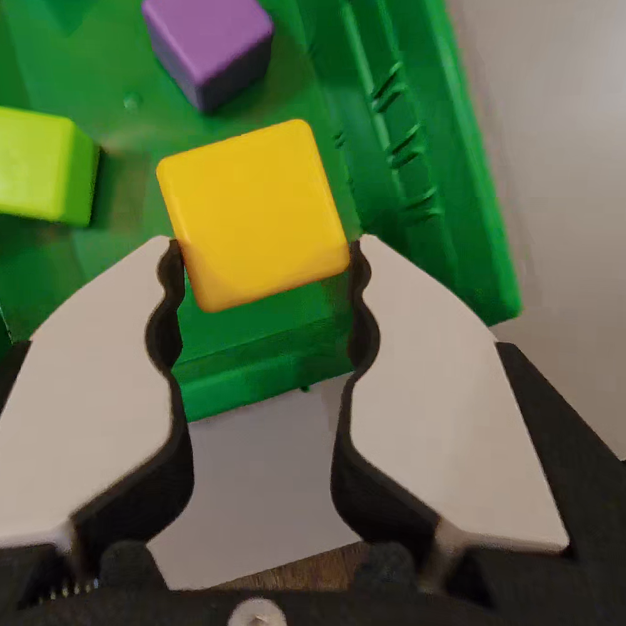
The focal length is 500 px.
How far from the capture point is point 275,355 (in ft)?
0.70

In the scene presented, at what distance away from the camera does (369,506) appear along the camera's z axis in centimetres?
7.4

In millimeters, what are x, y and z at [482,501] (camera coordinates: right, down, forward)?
(22, 24, 70)

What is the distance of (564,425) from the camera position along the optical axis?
0.08 metres

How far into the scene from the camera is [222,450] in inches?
10.08

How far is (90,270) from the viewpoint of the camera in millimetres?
237

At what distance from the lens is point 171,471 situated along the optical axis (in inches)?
2.84

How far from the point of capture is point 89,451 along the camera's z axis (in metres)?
0.07

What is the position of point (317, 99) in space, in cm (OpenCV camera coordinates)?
(0.1, -10.8, 25.0)

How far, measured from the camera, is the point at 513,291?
0.17 meters

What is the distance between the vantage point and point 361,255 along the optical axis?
0.12 m
